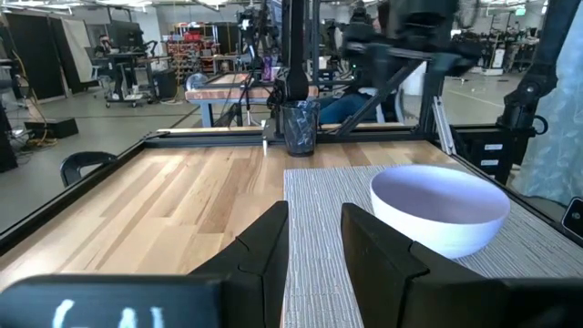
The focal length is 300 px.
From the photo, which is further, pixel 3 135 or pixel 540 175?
pixel 3 135

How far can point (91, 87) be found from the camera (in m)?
4.476

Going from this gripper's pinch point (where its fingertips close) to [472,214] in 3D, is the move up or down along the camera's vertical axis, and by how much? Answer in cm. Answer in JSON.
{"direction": "down", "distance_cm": 4.0}

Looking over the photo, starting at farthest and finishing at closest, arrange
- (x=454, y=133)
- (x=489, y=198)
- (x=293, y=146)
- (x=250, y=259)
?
(x=454, y=133) > (x=293, y=146) > (x=489, y=198) > (x=250, y=259)

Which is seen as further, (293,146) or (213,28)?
(213,28)

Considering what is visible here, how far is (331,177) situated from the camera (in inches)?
23.72

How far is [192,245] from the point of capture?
0.399 metres

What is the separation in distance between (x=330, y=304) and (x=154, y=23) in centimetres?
510.4

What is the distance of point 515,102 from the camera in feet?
2.719

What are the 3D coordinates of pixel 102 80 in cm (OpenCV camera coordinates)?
(-285.7, -128.9, 435.9)

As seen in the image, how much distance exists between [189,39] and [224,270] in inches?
198.35

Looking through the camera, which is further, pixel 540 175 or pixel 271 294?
pixel 540 175

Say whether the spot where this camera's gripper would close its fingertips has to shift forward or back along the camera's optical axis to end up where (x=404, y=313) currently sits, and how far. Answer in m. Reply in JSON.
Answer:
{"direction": "back", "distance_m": 0.049}

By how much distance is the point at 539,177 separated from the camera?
7.659ft

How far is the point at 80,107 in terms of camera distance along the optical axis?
4827mm

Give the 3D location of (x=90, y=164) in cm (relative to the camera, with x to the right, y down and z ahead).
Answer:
(-43.0, -0.5, 61.8)

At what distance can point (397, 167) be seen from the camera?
0.429 metres

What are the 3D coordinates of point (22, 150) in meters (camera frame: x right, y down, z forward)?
(-3.096, -0.185, 3.325)

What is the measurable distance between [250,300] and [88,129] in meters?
4.731

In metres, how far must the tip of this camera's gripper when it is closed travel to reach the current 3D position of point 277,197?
0.419

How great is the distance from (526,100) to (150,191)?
974mm

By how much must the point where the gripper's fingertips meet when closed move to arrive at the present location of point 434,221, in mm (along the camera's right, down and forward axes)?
(132, 36, 186)

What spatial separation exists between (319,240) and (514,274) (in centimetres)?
23.2

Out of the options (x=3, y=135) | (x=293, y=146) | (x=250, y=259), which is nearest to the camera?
(x=250, y=259)

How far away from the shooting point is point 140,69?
4460 mm

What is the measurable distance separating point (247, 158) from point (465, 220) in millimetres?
480

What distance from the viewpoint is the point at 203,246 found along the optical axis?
39.6 centimetres
